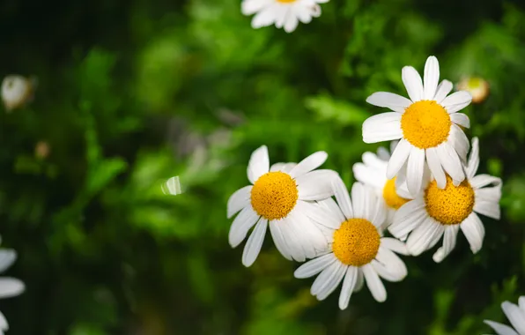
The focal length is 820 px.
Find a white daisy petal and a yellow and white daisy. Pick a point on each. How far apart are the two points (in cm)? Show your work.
White daisy petal: pixel (307, 228), depth ≈ 24.9 cm
Yellow and white daisy: pixel (423, 128), depth ≈ 24.6 cm
Gap across the image ≈ 4.6 cm
Depth gap = 24.9 − 24.6 = 0.3 cm
Total distance = √(gap across the image² + depth gap²) = √(4.6² + 0.3²) = 4.6 cm
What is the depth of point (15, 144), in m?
0.335
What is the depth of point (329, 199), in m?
0.253
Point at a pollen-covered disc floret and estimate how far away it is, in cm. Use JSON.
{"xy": [449, 202], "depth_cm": 25.0}
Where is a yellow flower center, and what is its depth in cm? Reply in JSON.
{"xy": [425, 124], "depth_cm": 24.5}
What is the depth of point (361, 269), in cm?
25.5
